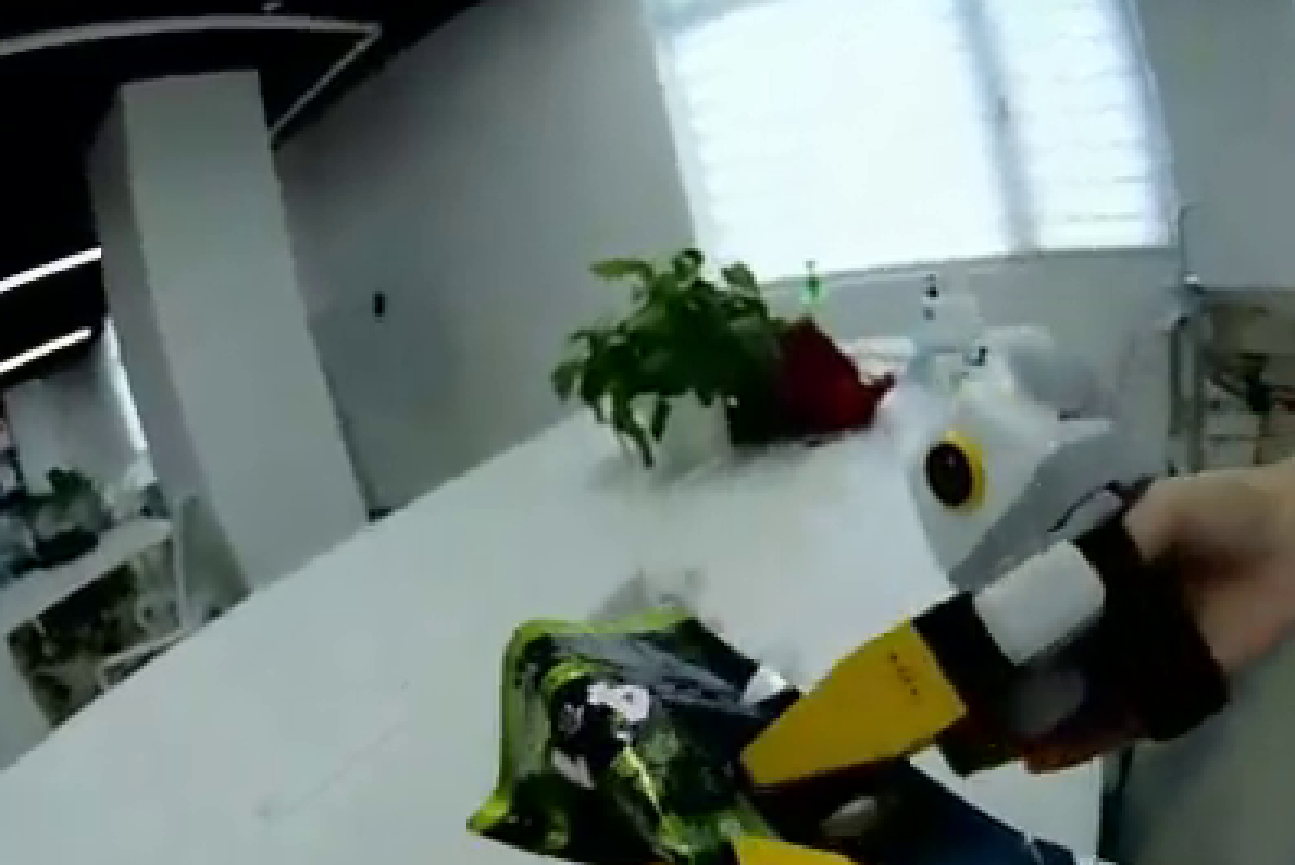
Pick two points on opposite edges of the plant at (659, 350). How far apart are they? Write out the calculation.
True span ≈ 31.0 cm
Edge pixels: (591, 325), (769, 391)
Apparent span = √((769 - 591)² + (391 - 325)²) = 190 px
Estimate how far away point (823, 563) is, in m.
0.72
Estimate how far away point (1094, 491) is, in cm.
19.0
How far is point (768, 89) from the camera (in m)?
2.19
